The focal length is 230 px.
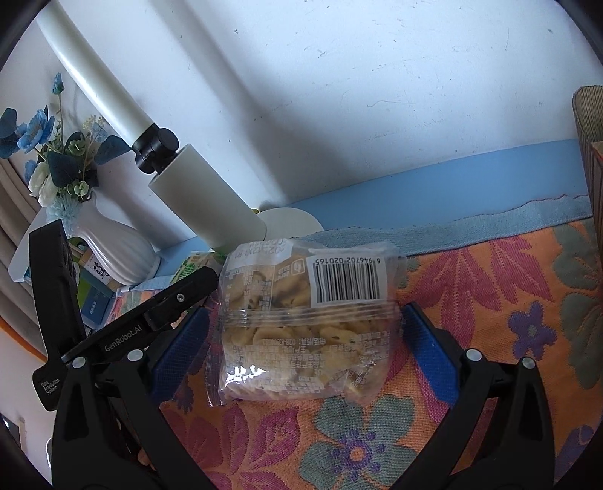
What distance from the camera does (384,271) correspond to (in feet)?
0.289

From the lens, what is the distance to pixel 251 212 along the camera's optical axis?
19.0cm

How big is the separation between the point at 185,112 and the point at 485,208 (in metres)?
0.253

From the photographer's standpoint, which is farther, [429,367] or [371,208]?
[371,208]

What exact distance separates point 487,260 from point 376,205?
0.095 meters

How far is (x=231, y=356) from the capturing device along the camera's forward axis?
0.090m

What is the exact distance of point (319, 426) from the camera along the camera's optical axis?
0.089 meters

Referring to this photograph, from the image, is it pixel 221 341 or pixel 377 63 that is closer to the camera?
pixel 221 341

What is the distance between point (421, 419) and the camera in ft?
0.230

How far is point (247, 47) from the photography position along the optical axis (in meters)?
0.123

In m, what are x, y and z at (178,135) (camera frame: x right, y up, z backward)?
(-0.125, 0.109, -0.192)

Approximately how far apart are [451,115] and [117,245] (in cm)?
43.4

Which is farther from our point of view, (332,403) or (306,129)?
(306,129)

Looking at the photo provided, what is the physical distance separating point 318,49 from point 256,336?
179 millimetres

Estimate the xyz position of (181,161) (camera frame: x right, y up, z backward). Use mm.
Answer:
(-83, 56, -136)

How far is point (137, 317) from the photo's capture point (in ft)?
0.325

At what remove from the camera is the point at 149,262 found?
0.318 meters

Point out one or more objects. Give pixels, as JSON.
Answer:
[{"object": "cracker packet", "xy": [189, 266]}]
